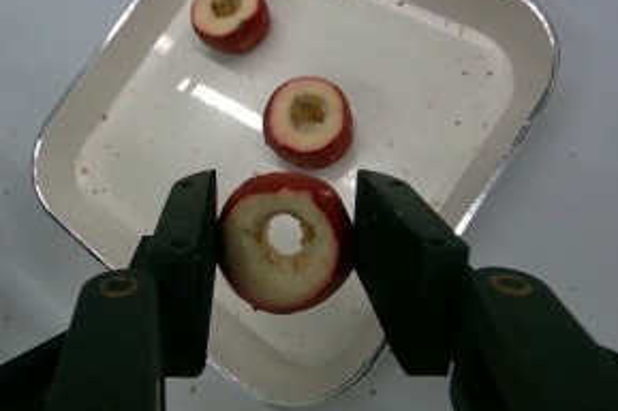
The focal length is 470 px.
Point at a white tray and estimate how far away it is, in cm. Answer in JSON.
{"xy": [426, 37], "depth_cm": 16.7}
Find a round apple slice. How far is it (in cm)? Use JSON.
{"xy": [283, 281], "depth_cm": 8.1}
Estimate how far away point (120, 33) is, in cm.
19.2
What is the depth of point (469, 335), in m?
0.064
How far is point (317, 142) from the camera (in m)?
0.147
